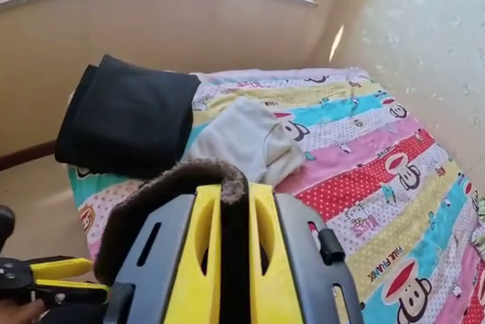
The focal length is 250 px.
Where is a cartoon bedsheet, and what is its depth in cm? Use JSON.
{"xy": [402, 210], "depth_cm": 73.7}
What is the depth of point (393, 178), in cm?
83.2
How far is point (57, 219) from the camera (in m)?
1.01
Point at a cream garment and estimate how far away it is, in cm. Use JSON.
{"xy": [246, 135], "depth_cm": 66.2}
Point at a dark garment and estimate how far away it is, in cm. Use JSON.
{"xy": [121, 118], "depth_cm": 53.5}
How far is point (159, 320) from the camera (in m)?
0.06
